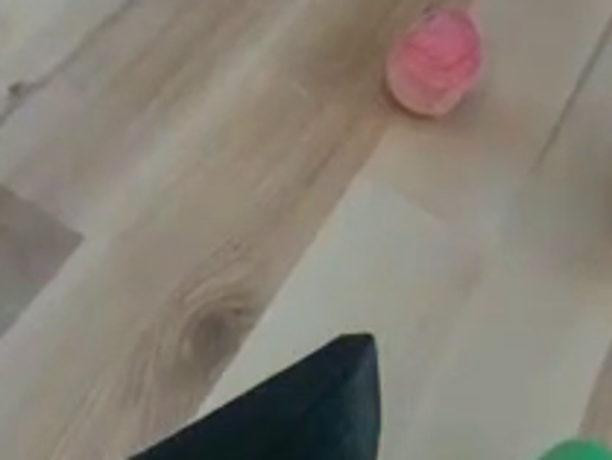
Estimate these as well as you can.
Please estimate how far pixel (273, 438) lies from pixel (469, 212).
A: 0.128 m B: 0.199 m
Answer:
B
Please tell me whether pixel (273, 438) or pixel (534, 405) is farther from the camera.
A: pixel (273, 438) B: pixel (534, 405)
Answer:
B
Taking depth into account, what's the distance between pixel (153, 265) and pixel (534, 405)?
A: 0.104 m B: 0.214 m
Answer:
A
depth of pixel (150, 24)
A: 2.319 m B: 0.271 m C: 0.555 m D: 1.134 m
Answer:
B
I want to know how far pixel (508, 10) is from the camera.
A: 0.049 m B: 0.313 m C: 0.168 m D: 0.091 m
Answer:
B
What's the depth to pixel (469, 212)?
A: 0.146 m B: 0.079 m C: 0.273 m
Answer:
C
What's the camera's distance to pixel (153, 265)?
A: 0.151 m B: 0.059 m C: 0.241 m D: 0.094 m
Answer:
C
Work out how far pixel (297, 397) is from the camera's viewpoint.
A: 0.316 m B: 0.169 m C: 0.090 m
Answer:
C
